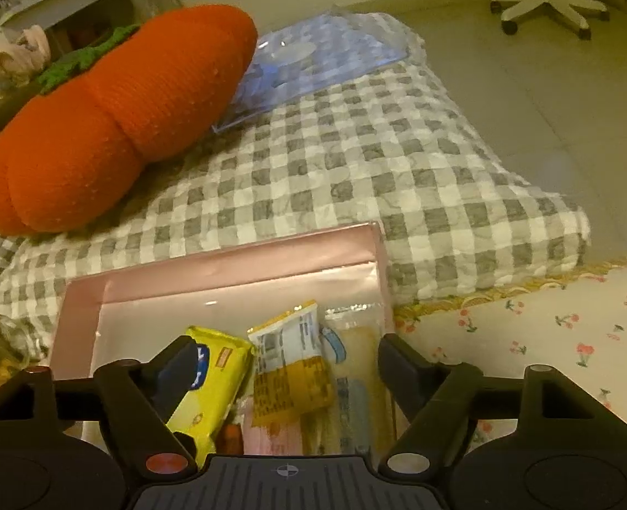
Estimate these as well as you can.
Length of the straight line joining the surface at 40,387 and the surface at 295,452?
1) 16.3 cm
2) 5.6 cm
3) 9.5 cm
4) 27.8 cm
1
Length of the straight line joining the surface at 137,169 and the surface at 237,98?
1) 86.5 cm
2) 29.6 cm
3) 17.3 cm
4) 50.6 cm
3
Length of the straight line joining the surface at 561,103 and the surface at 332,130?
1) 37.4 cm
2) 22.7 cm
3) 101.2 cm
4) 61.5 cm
3
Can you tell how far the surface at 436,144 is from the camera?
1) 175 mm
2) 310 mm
2
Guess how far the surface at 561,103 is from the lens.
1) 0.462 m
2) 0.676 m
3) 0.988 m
3
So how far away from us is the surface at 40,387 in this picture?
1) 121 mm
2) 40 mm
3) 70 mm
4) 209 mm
3
